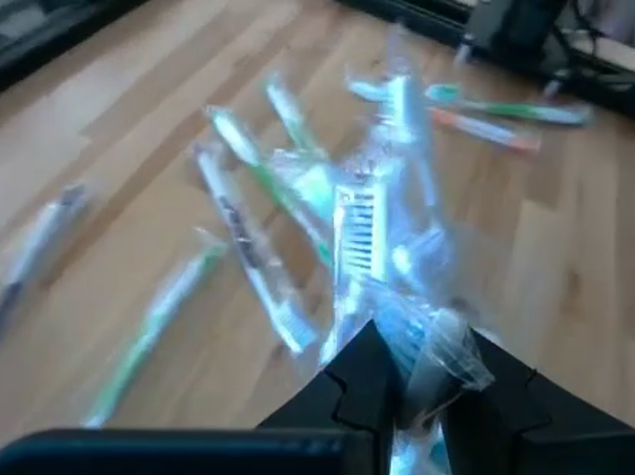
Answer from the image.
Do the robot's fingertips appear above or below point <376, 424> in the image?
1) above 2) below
1
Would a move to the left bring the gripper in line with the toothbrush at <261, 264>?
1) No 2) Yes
2
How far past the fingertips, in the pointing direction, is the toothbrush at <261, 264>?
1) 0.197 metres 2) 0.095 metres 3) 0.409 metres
1
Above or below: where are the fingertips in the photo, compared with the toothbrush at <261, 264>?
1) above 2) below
2
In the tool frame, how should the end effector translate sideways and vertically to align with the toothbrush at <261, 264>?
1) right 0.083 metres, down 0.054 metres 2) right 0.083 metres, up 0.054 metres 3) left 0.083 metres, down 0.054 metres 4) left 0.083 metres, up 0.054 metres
3
